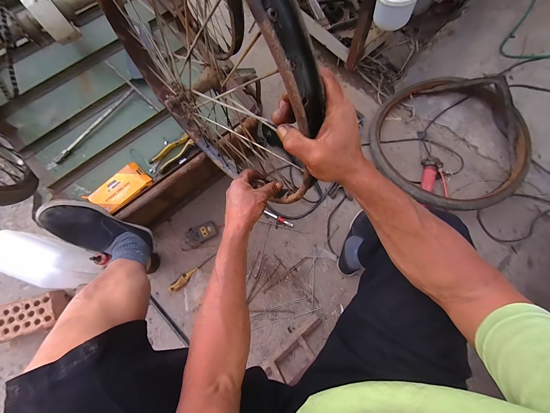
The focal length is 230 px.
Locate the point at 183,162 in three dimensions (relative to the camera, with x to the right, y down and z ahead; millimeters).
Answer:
(-265, -126, 671)

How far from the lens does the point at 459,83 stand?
922 mm

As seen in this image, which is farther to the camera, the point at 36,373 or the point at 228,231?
the point at 228,231

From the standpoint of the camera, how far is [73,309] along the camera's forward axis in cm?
34.1

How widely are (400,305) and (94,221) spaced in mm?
663

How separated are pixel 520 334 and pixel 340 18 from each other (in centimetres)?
131.9

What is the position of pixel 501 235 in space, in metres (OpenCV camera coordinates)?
(0.871, 0.113, 0.894)

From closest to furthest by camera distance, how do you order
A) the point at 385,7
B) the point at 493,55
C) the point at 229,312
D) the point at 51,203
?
the point at 229,312, the point at 51,203, the point at 385,7, the point at 493,55

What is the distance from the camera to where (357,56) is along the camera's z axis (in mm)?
928

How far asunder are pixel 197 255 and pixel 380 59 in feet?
4.06

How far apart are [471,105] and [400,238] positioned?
3.385 feet

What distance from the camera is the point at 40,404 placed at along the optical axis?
0.724 ft

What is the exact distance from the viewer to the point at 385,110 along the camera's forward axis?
39.28 inches

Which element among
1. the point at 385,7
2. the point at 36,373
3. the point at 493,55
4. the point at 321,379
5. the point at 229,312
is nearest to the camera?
the point at 36,373

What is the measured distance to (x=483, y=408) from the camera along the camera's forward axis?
23.2 cm

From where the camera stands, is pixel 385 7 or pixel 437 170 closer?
pixel 385 7

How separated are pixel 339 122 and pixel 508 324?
27.9cm

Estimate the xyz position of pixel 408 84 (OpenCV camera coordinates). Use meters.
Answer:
(0.597, -0.546, 1.041)

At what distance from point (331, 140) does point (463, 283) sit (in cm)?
24.4

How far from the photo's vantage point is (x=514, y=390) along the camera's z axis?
0.23 metres

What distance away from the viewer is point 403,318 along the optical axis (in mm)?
397

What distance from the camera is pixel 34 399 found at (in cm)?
22.0
